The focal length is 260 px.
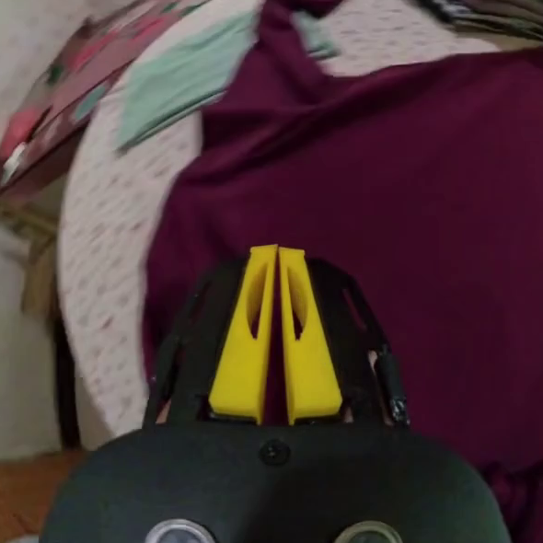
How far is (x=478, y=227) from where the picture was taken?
0.165 m

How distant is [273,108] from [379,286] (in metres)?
0.190

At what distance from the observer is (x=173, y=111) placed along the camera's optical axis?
0.977 feet

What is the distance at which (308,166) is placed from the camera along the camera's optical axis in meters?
0.214

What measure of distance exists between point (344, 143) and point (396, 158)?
4.8 centimetres

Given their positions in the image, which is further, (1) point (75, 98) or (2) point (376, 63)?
(1) point (75, 98)

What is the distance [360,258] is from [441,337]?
84 mm

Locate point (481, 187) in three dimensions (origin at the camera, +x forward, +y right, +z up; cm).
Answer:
(16.9, 17.9, 6.8)

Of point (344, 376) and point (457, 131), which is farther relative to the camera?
point (457, 131)

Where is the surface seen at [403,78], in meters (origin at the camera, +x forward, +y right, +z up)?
(0.204, 0.140, 0.201)

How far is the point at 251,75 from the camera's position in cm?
26.2

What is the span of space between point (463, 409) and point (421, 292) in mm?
94

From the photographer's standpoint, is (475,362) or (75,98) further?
(75,98)

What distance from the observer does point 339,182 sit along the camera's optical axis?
0.204 m

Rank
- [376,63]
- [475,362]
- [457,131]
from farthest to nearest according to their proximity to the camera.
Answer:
1. [376,63]
2. [457,131]
3. [475,362]

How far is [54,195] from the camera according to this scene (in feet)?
3.167

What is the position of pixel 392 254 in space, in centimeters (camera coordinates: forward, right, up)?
(18.2, 9.1, 1.2)

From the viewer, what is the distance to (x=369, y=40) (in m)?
0.249

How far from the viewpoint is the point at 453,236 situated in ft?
0.558

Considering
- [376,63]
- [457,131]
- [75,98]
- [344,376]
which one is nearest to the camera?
[344,376]

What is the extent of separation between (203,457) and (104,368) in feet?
0.908

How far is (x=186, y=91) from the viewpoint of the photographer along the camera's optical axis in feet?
0.987

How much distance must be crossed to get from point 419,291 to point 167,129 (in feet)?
1.157
